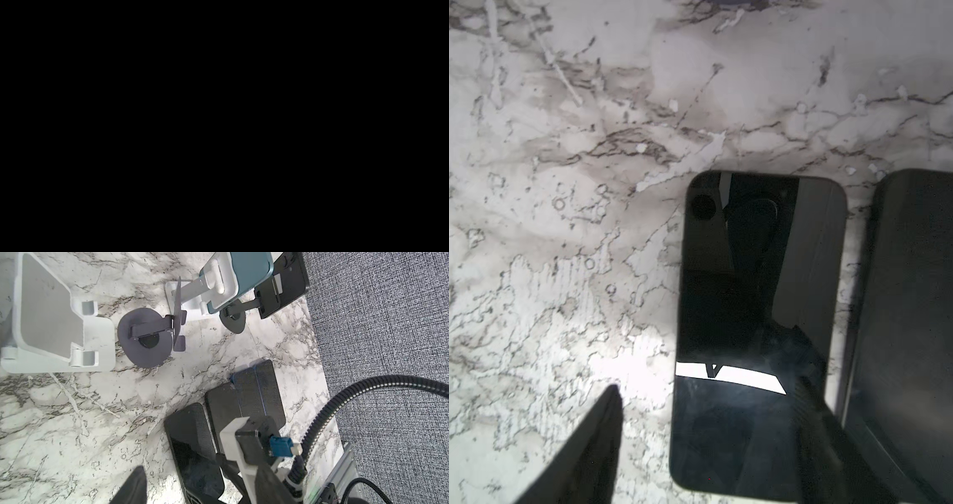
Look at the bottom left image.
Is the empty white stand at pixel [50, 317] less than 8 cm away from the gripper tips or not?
no
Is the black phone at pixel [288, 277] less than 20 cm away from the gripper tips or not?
no
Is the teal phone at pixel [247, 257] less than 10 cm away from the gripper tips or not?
no
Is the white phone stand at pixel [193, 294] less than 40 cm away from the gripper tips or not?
yes
